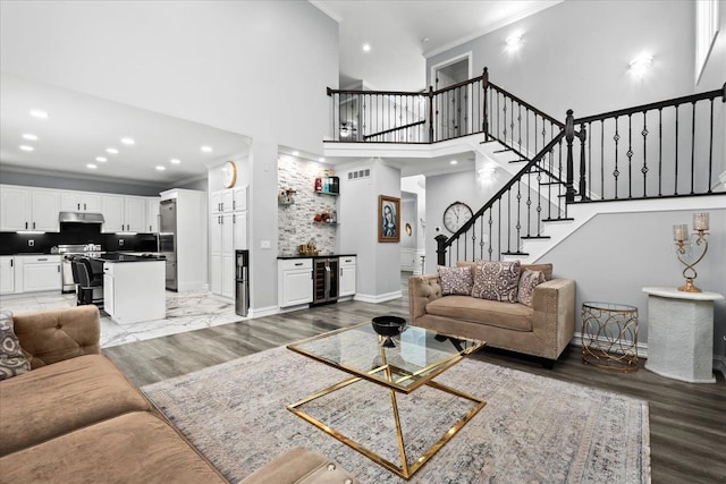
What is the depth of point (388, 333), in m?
2.340
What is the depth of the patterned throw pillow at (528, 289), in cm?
336.7
